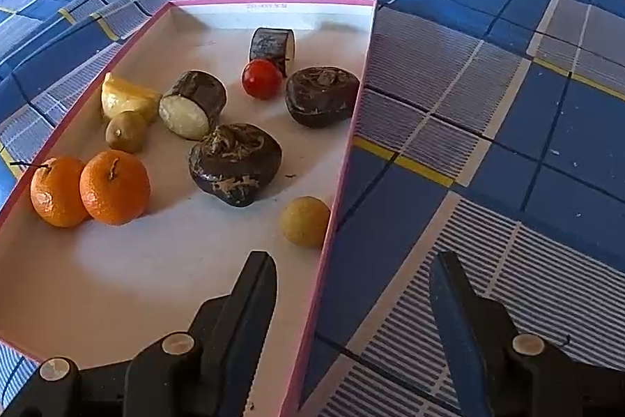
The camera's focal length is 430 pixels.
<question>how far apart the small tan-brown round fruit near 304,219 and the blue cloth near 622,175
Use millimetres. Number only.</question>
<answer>203</answer>
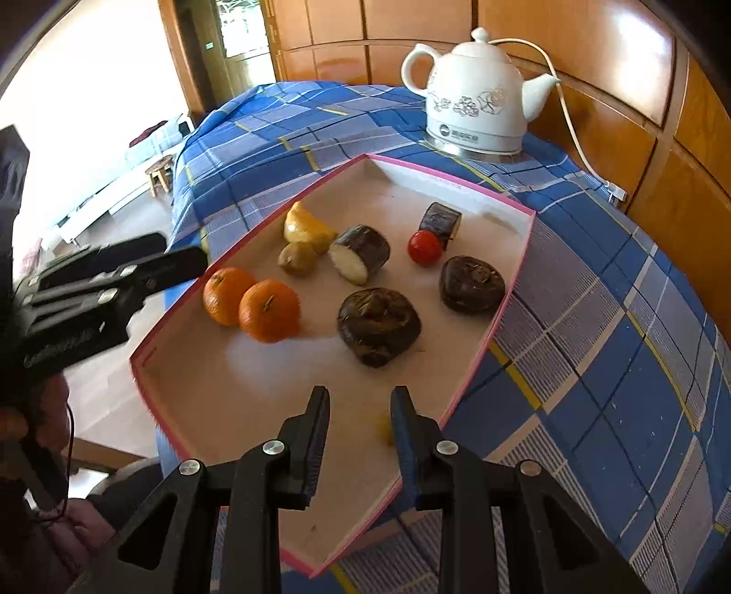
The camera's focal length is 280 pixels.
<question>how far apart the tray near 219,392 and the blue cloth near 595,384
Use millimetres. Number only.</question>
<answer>270</answer>
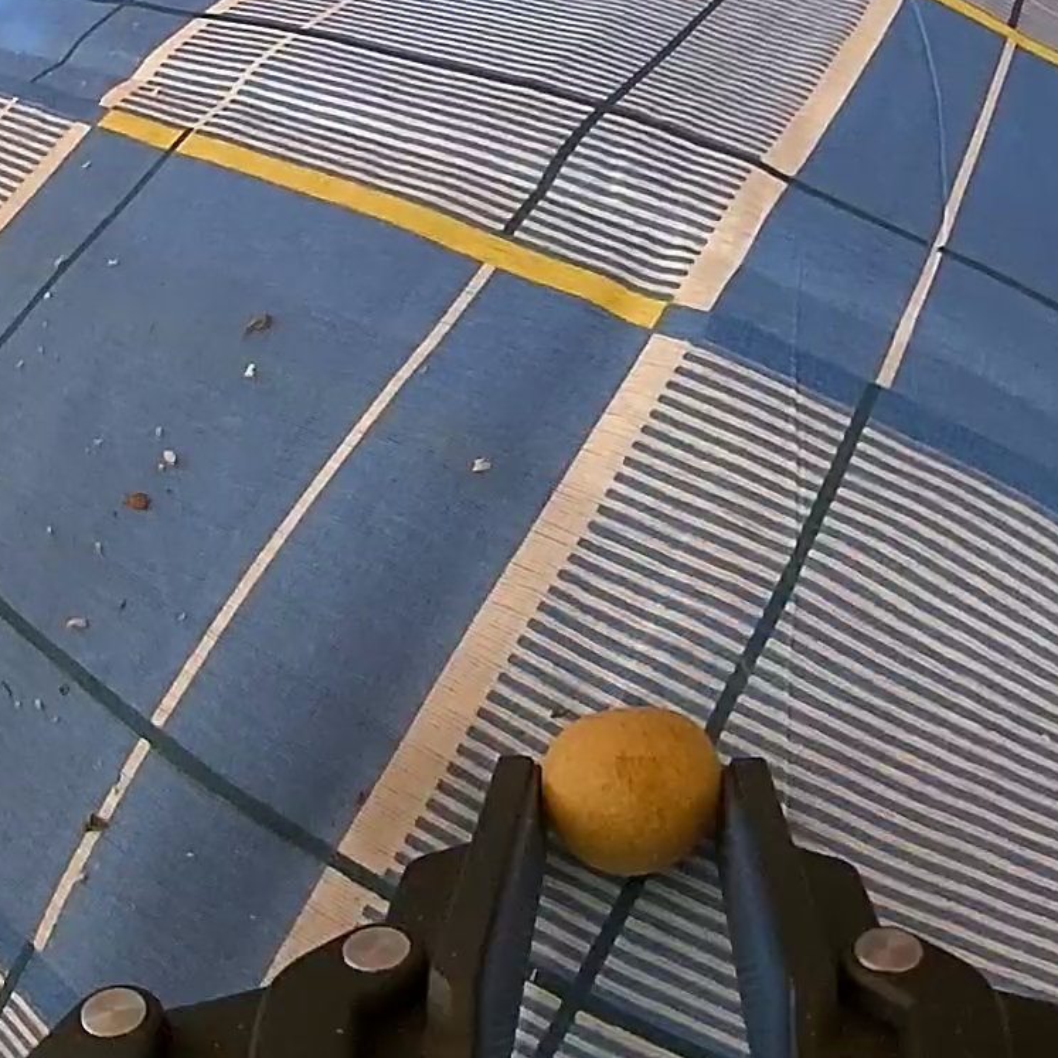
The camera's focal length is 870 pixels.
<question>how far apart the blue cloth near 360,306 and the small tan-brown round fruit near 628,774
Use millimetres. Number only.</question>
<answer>104</answer>
